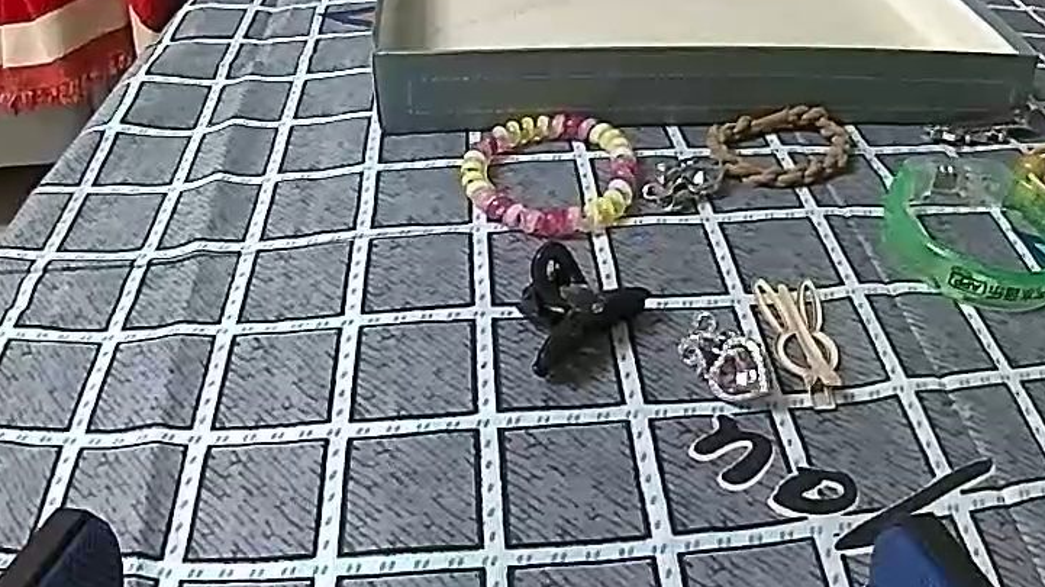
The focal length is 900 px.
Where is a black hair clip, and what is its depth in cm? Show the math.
Pixel: (565, 305)
Edge pixels: (536, 374), (588, 282)
Apparent size = √((588 − 536)² + (374 − 282)²) = 106 px
True size ≈ 3.0 cm
Depth = focal length × true size ÷ apparent size = 900 × 3.0 ÷ 106 = 25.5 cm
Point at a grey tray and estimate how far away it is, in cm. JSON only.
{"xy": [613, 10], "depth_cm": 43.8}
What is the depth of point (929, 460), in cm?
21.4
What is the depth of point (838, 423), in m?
0.226
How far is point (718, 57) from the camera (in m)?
0.331
